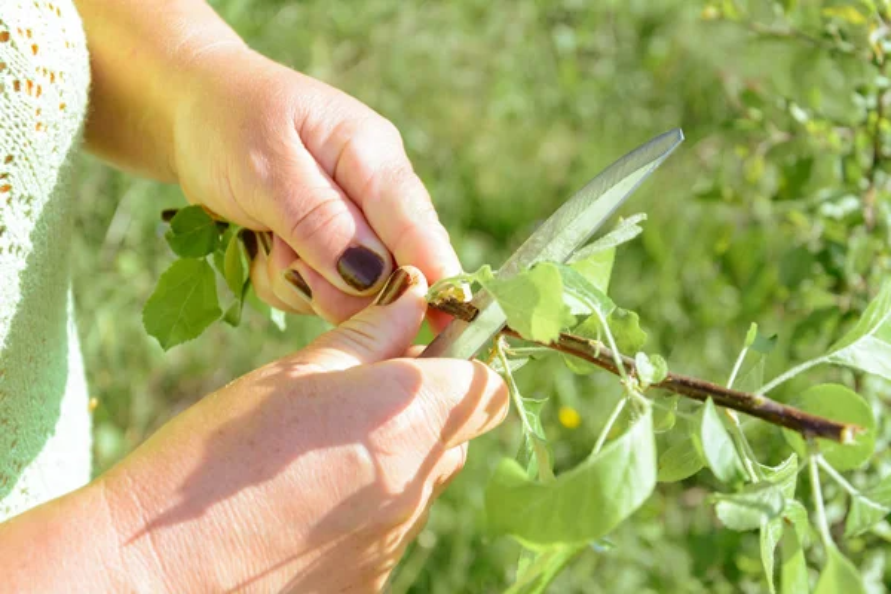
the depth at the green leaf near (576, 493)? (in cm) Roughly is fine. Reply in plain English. The scene depth at the green leaf near (576, 493) is 44 cm.
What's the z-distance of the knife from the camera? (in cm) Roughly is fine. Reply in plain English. The knife has a depth from the camera of 53 cm.
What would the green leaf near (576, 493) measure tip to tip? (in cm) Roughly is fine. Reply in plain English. The physical length of the green leaf near (576, 493) comes to roughly 5 cm.
